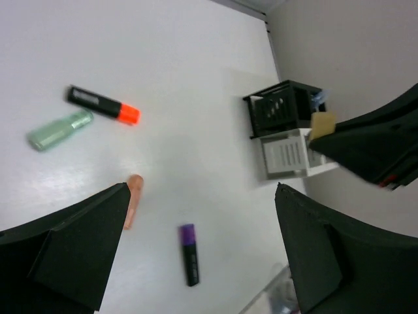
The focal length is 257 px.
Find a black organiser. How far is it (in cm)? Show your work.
Position in the image: (281, 108)
Opposite edges: (249, 113), (314, 100)
Size in the image = √((314 - 249)² + (113 - 100)²) = 66 px
Actual size ≈ 16.3 cm
Distance = focal length · actual size / size in the image = 257 · 16.3 / 66 = 63.5 cm
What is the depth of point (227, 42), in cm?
64.6
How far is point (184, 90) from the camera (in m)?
0.514
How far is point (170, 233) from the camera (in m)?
0.437
